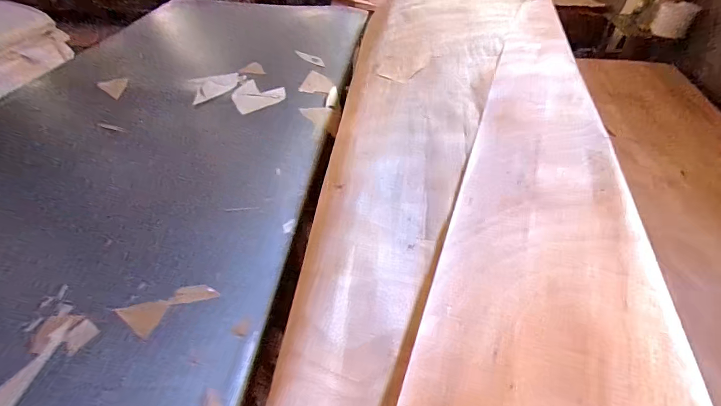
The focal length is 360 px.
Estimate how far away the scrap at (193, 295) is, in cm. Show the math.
Edges: (167, 302), (219, 292)
True span: about 11.5 cm
Apparent span = sqrt((219 - 167)^2 + (302 - 292)^2) = 53 px
Depth = focal length * true span / apparent span = 360 * 11.5 / 53 = 78.1 cm
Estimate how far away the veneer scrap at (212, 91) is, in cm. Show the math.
Edges: (189, 81), (238, 74)
True span: about 18.9 cm
Apparent span = sqrt((238 - 189)^2 + (81 - 74)^2) = 49 px
Depth = focal length * true span / apparent span = 360 * 18.9 / 49 = 138.9 cm
